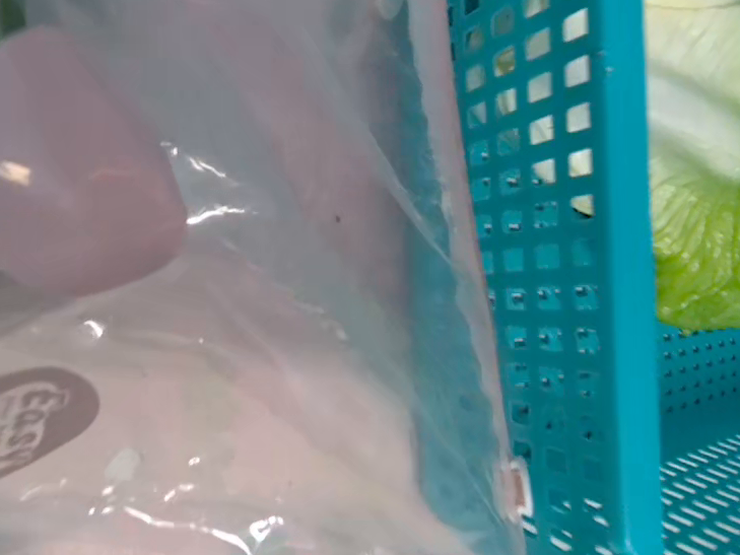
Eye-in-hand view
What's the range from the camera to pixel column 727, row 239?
Roughly 26.8cm from the viewpoint.
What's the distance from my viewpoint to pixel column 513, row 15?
20.0cm or so.
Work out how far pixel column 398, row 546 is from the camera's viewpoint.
Looks like 25.5cm.
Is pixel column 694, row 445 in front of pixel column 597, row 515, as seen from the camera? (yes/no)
No.
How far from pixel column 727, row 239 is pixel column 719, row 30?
About 7.3cm.
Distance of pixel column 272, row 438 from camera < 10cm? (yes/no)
No.
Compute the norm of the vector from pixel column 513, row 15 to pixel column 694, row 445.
roughly 24.6cm
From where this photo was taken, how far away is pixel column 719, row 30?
The depth is 23.1cm.
